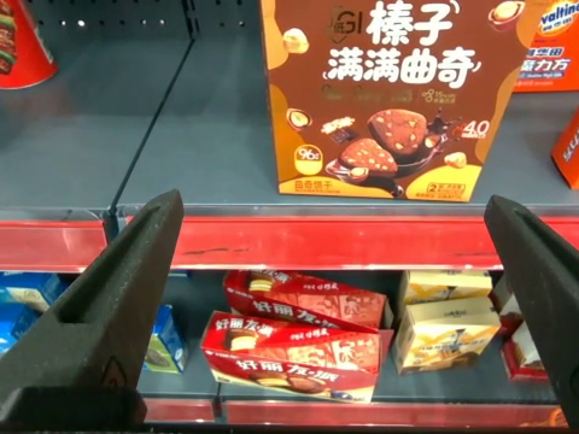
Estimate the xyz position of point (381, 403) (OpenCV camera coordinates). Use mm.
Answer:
(134, 272, 570)

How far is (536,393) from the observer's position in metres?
0.56

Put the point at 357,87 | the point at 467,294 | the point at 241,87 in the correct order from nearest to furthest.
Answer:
the point at 357,87
the point at 241,87
the point at 467,294

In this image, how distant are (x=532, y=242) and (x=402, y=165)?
16.1 cm

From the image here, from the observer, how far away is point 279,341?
0.52 metres

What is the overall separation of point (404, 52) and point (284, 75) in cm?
6.3

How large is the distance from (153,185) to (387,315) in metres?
0.38

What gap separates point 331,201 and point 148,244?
18.9 cm

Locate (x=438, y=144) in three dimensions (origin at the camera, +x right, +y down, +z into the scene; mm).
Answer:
(90, -44, 235)

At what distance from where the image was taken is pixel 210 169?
0.32 meters

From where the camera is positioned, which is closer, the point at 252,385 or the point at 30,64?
the point at 30,64

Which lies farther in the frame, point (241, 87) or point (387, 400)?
point (387, 400)

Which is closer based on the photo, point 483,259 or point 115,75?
point 483,259

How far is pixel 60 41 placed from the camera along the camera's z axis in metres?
0.49

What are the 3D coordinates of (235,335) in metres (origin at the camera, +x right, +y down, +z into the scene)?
(-0.071, 0.159, 0.535)

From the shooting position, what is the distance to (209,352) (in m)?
0.53

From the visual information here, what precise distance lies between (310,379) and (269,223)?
1.120 ft

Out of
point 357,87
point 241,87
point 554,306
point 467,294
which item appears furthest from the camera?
point 467,294

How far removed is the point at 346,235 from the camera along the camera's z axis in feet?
0.91

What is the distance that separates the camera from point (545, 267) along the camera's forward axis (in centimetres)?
8.8

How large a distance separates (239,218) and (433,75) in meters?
0.16

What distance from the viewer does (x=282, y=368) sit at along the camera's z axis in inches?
20.81

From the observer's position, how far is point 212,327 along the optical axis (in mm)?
548
